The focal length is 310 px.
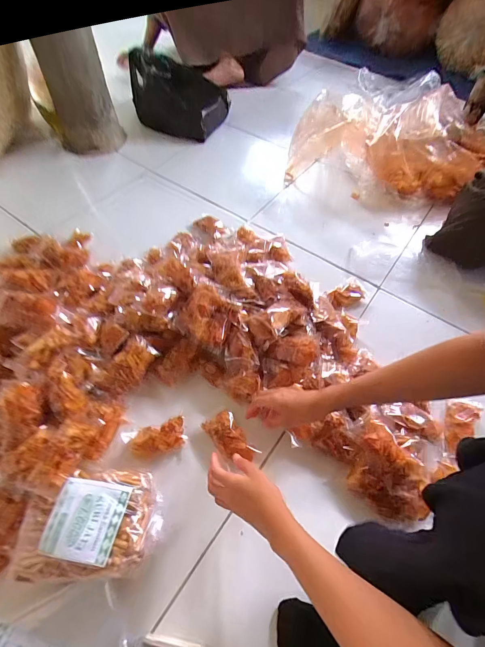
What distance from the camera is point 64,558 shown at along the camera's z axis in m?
0.407

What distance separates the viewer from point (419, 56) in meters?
1.934

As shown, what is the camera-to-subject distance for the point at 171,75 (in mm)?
1076

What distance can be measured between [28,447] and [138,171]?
2.740 ft

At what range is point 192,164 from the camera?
1250mm

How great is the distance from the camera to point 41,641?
39.9 cm

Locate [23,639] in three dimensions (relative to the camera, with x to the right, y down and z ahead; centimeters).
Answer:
(-28.1, 40.6, 40.1)

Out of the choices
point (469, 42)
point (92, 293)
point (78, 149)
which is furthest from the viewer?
point (469, 42)

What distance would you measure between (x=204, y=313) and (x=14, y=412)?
1.145 feet

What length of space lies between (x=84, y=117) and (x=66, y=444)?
0.981m

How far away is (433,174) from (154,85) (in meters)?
0.965

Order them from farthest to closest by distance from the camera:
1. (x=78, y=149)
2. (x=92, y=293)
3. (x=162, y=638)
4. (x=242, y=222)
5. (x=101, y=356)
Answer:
1. (x=78, y=149)
2. (x=242, y=222)
3. (x=92, y=293)
4. (x=101, y=356)
5. (x=162, y=638)

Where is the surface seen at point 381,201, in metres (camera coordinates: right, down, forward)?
(0.407, -0.358, 0.916)

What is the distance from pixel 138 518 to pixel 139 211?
993 mm

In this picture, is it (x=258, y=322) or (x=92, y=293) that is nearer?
(x=258, y=322)

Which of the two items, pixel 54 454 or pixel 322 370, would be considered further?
pixel 322 370

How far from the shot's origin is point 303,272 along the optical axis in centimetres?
79.3

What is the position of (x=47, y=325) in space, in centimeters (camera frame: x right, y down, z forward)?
(-38.1, 0.4, 61.0)

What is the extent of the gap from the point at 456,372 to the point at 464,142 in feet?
3.488

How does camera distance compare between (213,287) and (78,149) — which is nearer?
(213,287)

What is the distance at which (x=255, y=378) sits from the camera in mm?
580

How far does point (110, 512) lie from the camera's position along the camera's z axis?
44.1 centimetres

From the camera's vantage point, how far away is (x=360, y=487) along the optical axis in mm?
506
